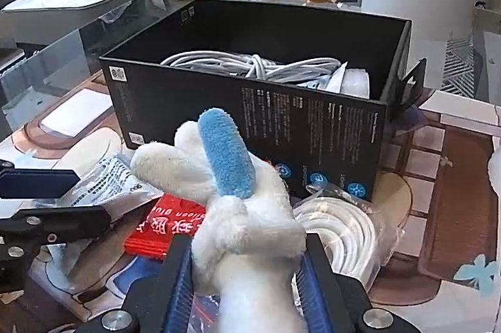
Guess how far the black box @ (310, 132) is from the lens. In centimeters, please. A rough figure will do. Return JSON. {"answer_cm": 19}
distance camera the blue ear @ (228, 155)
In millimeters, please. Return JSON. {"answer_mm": 124}
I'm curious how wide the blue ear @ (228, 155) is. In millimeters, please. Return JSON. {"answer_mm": 13}
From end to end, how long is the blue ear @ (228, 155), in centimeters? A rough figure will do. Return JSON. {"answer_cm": 3}
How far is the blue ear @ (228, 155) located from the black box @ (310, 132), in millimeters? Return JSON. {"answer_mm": 80}
